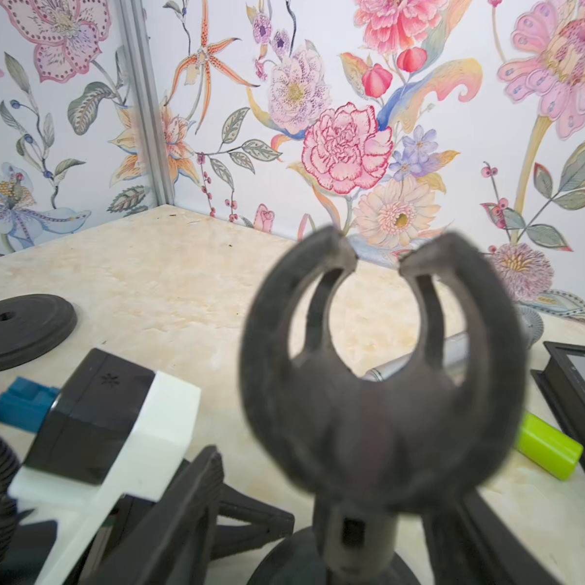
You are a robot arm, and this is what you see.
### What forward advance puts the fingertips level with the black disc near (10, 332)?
Roughly 211mm.

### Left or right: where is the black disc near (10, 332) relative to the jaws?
Left.

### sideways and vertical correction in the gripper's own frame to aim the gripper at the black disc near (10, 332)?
317mm left / 105mm down.

